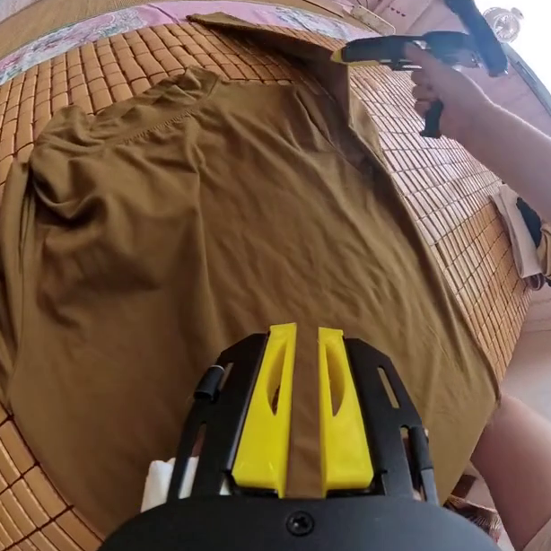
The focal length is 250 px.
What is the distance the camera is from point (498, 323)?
35.5 centimetres

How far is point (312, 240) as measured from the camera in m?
0.257

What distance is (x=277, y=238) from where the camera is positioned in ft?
0.801

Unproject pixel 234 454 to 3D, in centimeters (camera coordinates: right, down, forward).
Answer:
(-1.3, 4.9, 6.0)

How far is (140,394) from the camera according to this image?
0.520 ft

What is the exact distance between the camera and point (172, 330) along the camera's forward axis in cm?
18.3

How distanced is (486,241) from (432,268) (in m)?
0.289

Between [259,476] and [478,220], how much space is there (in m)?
0.621

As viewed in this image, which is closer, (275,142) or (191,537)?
(191,537)

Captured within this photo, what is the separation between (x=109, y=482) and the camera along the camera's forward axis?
12.3 cm

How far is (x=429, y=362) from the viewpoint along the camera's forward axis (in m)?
0.253

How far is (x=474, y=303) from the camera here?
334 mm

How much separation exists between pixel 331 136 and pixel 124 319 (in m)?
0.322

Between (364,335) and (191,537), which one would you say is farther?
(364,335)

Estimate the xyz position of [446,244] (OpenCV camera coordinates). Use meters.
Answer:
(0.268, -0.060, 0.347)

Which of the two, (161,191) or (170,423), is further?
(161,191)

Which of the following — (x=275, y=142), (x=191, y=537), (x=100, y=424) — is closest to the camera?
(x=191, y=537)

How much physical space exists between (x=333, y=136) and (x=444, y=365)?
338mm

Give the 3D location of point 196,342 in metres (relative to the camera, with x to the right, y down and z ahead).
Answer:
(-0.061, 0.049, 0.185)

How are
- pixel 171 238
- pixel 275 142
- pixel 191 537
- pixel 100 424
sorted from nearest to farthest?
1. pixel 191 537
2. pixel 100 424
3. pixel 171 238
4. pixel 275 142

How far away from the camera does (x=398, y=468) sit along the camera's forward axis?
0.162 ft

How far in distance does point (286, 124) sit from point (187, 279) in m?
0.239

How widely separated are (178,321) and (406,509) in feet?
0.605
